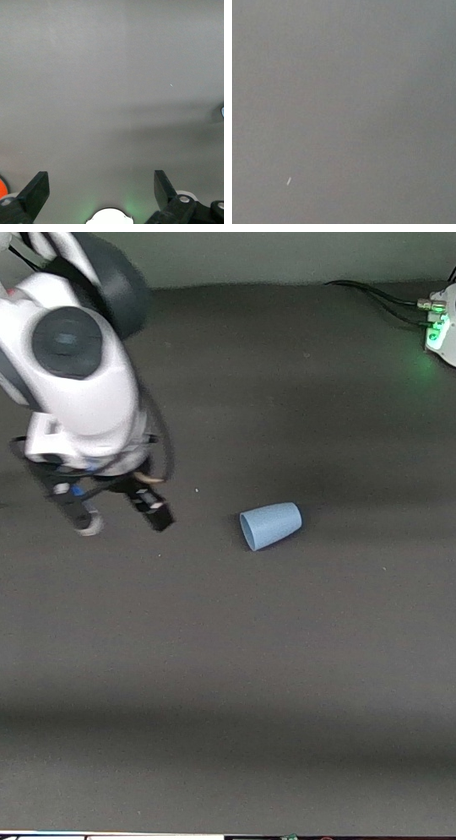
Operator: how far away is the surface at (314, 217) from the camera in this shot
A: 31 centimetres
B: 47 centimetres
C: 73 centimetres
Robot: B: 47 centimetres
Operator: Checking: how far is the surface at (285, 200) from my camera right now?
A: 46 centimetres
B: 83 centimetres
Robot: A: 46 centimetres
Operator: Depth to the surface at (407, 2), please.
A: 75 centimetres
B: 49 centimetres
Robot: B: 49 centimetres
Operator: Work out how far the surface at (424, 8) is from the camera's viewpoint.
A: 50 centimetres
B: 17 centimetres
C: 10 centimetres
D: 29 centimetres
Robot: A: 50 centimetres
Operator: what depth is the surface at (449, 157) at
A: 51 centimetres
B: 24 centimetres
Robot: A: 51 centimetres
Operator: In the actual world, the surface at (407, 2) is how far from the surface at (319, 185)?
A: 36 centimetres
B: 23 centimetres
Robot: B: 23 centimetres
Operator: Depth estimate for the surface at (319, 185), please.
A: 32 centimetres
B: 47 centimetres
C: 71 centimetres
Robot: B: 47 centimetres
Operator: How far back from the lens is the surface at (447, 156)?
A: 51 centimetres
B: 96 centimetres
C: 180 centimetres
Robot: A: 51 centimetres
